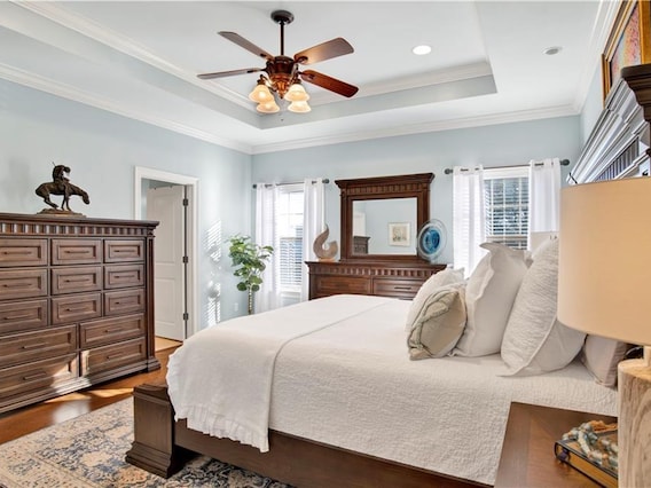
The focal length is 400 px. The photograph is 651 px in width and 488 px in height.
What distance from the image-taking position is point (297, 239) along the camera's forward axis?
5743mm

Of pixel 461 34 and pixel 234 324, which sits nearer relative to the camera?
pixel 234 324

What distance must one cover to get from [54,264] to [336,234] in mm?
3157

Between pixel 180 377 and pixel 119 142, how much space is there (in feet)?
10.1

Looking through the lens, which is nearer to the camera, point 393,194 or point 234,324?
point 234,324

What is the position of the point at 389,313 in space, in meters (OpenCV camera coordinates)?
(0.45, 0.49, 2.85)

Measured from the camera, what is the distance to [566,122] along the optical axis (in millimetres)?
4179

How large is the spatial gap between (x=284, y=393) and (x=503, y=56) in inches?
115

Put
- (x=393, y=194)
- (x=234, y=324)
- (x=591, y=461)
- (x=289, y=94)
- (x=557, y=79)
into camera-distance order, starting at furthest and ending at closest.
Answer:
(x=393, y=194) → (x=557, y=79) → (x=289, y=94) → (x=234, y=324) → (x=591, y=461)

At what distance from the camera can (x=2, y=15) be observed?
2.66m

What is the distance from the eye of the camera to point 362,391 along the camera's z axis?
1.68 meters

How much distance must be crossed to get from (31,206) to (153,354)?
5.77 feet

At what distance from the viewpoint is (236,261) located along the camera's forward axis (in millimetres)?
5502

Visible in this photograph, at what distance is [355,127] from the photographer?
5019 millimetres

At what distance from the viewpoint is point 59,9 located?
2895 mm

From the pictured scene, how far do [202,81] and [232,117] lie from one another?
550 millimetres

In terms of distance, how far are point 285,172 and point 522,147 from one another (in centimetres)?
306

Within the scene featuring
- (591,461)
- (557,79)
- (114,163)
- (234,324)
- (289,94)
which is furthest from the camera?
(114,163)

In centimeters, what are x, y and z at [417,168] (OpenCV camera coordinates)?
(112, -91, 491)

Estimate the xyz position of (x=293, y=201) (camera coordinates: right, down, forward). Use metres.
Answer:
(-0.45, -0.61, 5.78)

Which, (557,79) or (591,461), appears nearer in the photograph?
(591,461)

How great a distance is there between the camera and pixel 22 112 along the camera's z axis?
3.45 m

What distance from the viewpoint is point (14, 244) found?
9.89ft
